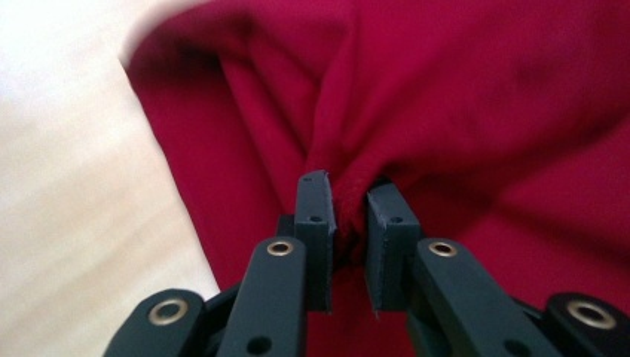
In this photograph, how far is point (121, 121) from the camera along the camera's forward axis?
206 mm

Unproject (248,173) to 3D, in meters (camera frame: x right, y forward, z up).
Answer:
(-0.032, 0.158, 0.003)

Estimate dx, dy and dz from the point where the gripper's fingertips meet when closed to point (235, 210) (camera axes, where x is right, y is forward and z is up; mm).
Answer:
(-44, 27, -6)

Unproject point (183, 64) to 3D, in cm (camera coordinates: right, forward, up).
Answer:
(-8.2, 19.9, 7.1)

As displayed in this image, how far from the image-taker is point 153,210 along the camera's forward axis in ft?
0.537

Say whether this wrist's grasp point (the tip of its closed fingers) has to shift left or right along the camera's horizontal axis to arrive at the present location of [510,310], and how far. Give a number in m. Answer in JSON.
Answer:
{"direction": "right", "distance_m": 0.022}

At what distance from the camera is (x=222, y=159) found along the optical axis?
0.164m

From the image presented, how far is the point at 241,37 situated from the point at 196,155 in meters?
0.070

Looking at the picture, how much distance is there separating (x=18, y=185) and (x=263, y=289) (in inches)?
8.25

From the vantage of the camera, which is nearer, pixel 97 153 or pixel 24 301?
pixel 24 301

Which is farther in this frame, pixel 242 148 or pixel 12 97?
pixel 12 97

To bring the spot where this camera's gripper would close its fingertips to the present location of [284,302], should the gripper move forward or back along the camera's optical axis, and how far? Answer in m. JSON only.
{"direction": "back", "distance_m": 0.058}

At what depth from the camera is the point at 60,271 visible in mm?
152

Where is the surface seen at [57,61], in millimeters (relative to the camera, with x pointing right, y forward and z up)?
(-207, 257, 94)

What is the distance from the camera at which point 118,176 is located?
0.180 m

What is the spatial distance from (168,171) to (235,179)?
0.048 meters

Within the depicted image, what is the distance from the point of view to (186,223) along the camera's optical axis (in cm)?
15.6

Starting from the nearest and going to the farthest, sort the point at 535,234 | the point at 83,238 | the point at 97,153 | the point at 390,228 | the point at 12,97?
the point at 390,228
the point at 535,234
the point at 83,238
the point at 97,153
the point at 12,97

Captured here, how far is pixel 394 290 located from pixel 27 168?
0.748ft

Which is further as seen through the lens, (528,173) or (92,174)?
(92,174)

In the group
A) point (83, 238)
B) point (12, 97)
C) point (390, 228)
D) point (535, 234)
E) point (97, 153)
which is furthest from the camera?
point (12, 97)

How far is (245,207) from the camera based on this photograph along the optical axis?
14.2 cm

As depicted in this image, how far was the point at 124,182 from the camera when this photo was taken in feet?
0.581

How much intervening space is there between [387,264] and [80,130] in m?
0.219

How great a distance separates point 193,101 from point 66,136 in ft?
0.306

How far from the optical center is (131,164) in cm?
18.4

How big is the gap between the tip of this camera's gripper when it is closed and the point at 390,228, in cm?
4.0
